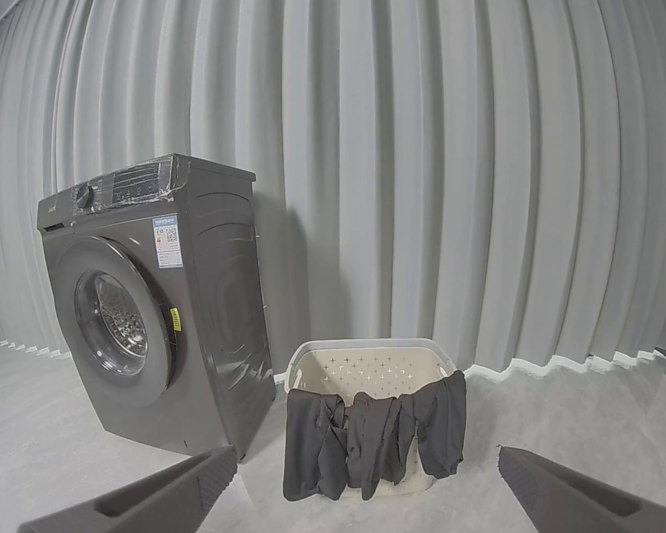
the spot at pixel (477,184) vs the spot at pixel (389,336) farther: the spot at pixel (389,336)
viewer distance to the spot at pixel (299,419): 50 centimetres
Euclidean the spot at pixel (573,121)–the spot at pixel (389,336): 120 centimetres
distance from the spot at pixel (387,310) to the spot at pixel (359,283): 16 centimetres
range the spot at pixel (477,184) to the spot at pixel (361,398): 86 centimetres
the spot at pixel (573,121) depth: 84 centimetres
